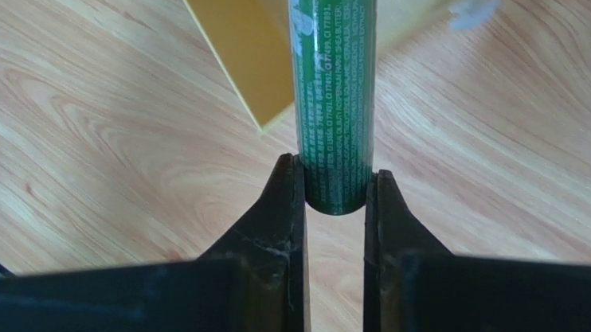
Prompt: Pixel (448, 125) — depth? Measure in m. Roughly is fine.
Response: Roughly 0.24 m.

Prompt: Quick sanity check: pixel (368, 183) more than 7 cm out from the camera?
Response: yep

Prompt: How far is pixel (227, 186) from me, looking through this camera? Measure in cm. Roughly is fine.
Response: Pixel (227, 186) sits about 31 cm away.

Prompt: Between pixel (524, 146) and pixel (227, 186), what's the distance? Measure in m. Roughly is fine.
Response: That's roughly 0.17 m.

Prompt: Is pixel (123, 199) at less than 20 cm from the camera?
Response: nope

